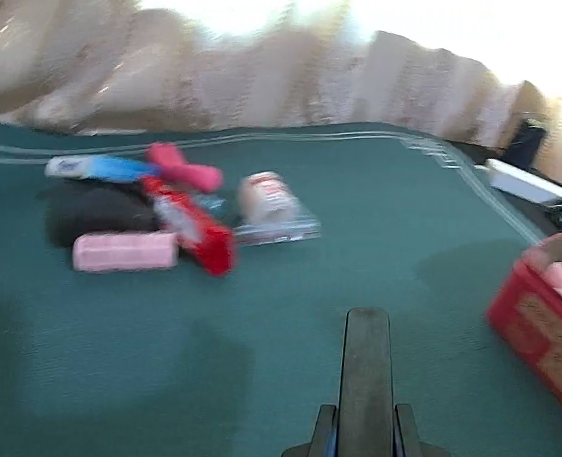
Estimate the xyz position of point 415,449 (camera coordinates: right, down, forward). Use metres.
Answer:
(0.031, 0.053, 0.076)

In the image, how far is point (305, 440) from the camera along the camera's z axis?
6.47 inches

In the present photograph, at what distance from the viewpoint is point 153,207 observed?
0.882 ft

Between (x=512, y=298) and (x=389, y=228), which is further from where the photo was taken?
(x=389, y=228)

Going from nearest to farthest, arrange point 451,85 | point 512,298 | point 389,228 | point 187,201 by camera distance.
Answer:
1. point 512,298
2. point 187,201
3. point 389,228
4. point 451,85

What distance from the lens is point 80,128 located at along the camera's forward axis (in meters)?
0.396

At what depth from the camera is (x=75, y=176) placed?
24.8 centimetres

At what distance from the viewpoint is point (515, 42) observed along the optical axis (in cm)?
51.9

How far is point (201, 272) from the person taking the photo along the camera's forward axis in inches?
10.15

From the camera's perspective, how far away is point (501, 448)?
16.0 centimetres

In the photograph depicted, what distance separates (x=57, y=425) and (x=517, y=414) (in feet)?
0.889

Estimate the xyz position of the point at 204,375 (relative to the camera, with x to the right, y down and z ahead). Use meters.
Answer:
(-0.043, 0.076, 0.191)

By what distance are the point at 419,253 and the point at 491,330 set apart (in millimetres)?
92

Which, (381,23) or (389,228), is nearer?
(389,228)

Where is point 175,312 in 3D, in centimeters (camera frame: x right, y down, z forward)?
(-6.7, 4.9, 22.6)

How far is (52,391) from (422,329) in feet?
0.777

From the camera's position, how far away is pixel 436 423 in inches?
6.89

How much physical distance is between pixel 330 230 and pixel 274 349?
13.4 cm

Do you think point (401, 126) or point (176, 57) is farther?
point (401, 126)

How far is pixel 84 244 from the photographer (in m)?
0.237

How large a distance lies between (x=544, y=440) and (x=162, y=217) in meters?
0.299

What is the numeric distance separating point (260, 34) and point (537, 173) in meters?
0.547

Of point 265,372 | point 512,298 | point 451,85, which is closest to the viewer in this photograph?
point 265,372
